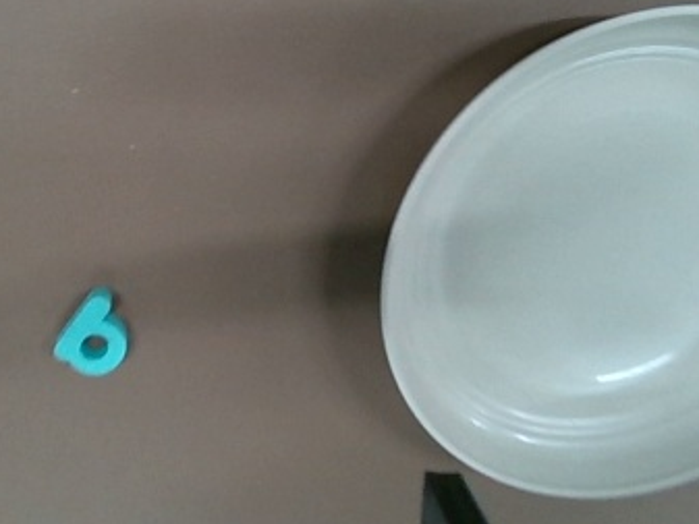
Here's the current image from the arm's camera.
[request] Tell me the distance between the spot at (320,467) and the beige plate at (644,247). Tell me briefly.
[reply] Somewhere around 6.3 in.
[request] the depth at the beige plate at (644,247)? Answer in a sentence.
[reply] Its depth is about 13.0 in.
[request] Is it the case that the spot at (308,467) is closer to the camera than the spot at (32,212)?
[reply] nope
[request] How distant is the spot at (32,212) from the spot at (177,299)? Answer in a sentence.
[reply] That's roughly 2.5 in.
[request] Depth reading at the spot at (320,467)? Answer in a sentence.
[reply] I'd estimate 14.0 in.
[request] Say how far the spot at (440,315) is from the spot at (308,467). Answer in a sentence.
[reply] They're about 3.6 in apart.
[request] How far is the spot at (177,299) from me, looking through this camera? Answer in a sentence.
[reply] It's 12.1 in away.
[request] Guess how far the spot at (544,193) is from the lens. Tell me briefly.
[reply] Close to 12.3 in.
